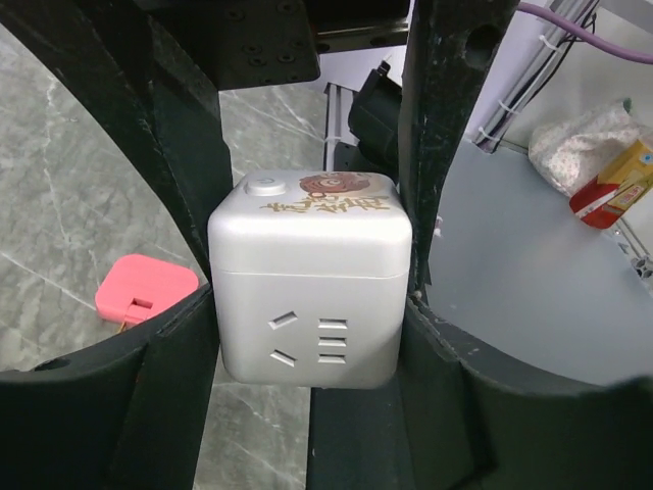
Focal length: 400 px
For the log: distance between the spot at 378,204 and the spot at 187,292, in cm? Approximately 23.3 centimetres.
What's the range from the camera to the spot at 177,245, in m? Approximately 0.354 metres.
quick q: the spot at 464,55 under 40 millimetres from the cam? No.
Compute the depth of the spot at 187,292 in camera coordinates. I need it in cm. Approximately 30.8 centimetres.
